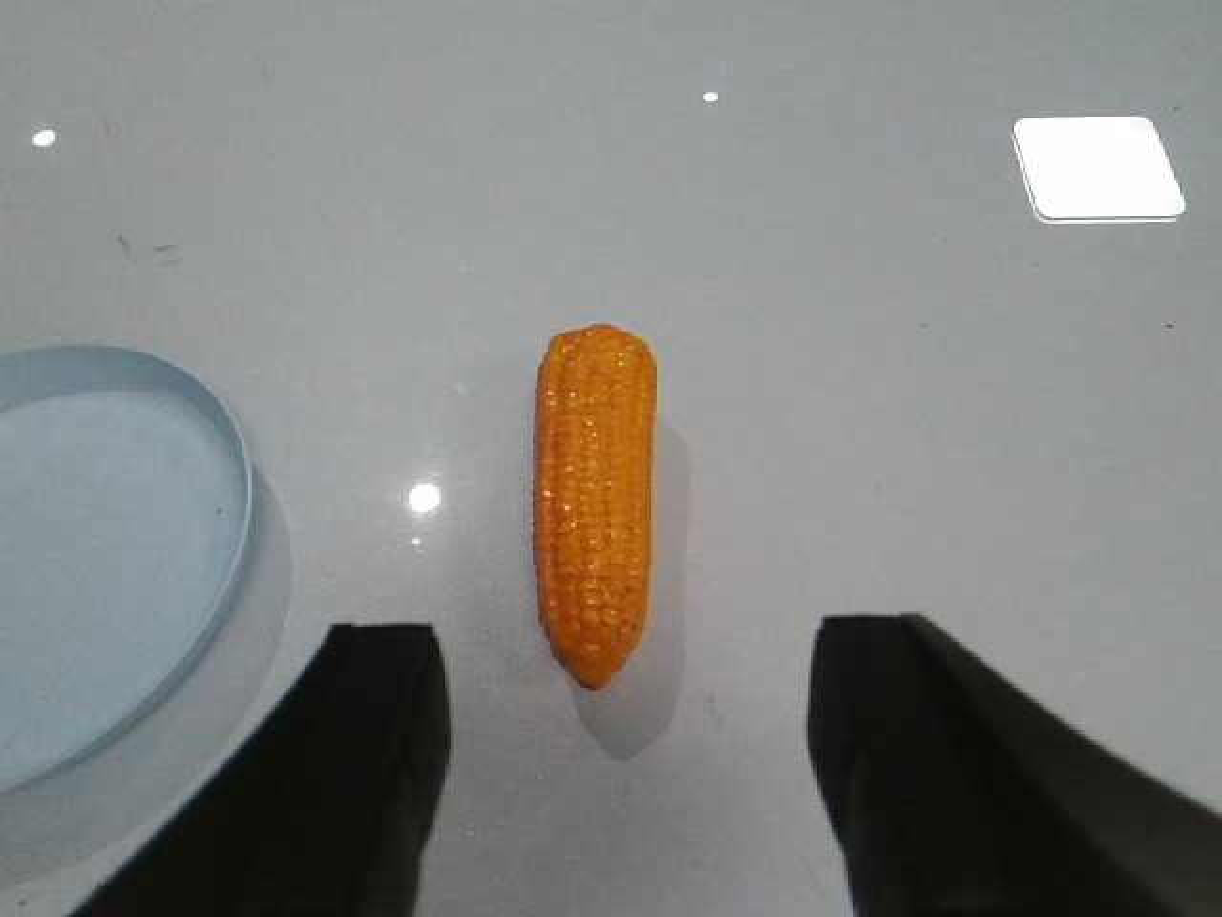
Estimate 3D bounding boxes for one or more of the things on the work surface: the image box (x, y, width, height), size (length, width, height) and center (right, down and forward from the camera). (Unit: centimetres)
- orange corn cob: [533, 325, 124, 363], [12.4, 4.3, 4.3], [-0.6, 1.7, 33.3] cm

